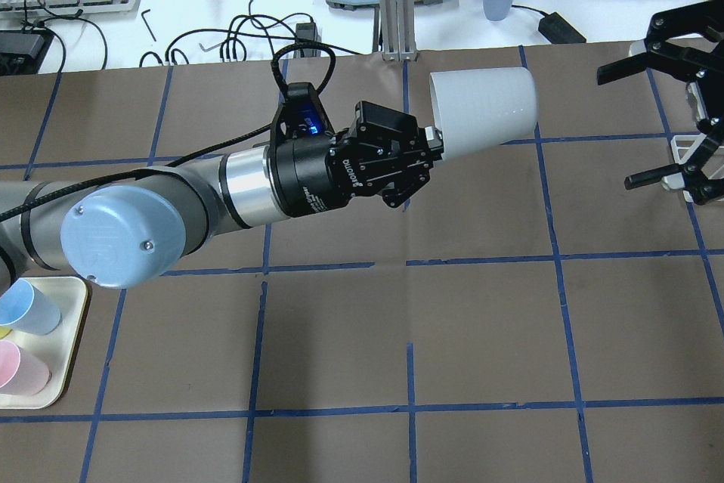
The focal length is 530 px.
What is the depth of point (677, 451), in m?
0.743
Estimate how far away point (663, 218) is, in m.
0.895
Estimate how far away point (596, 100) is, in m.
0.999
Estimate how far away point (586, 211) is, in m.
0.907
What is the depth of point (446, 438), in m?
0.765
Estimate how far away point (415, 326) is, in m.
0.836
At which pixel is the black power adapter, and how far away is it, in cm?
(555, 28), 115.5 cm
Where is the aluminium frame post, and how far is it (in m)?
(398, 29), 0.997 m
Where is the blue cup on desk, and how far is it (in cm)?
(495, 10), 117.9 cm
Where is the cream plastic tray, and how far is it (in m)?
(57, 348), 0.852 m
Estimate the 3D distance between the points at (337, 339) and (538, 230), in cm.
38.3
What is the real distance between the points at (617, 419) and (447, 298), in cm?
30.6
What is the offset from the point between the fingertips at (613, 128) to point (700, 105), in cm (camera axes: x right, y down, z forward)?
5.5, -1.0, -2.7
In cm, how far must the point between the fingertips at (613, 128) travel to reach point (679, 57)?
6.7
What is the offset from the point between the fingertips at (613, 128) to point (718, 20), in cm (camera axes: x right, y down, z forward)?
6.7, -7.4, -2.8
